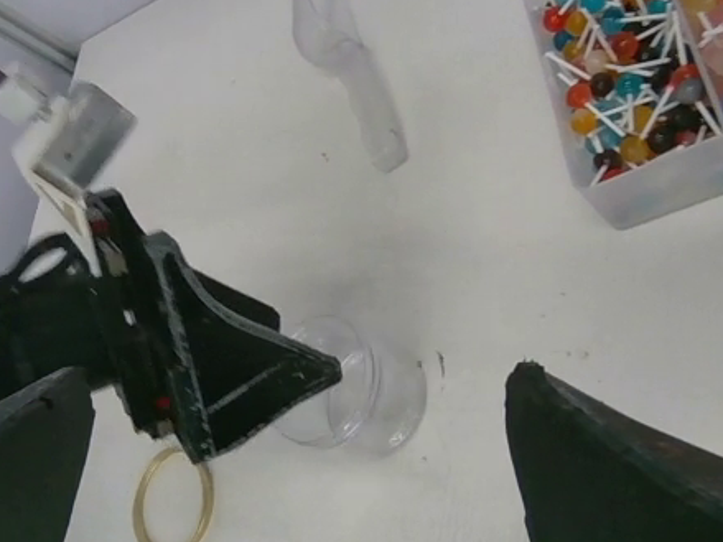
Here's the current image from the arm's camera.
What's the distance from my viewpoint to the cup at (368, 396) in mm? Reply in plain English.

Depth: 411 mm.

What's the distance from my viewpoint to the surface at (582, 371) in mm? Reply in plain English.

Depth: 398 mm.

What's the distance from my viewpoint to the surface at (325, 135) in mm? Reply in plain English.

Depth: 592 mm.

